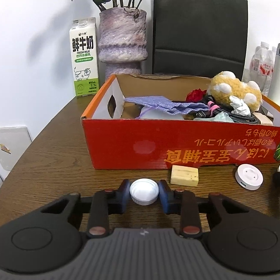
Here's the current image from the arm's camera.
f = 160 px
[request] Which one is more distant from the lens: the point at (x=221, y=113) or the small white cap at (x=144, y=191)?
[reply] the point at (x=221, y=113)
[request] Give the 3D distance separating the point at (x=162, y=6) and the small white cap at (x=144, y=191).
[reply] 42.1cm
[request] What is the depth value of the point at (x=186, y=127)?
[reply] 15.5cm
[request] What depth would a depth sensor at the camera report for the point at (x=268, y=197)?
[reply] 14.6cm
[request] Is the camera more than 87cm away from the point at (x=79, y=81)? Return a boolean.
[reply] false
[request] Estimate the camera's range to the point at (x=162, y=6).
[reply] 30.1cm
[request] Estimate the camera's range to the point at (x=149, y=59).
[reply] 44.3cm
[request] Please report the distance between the lens and the point at (x=277, y=135).
[reply] 16.0cm
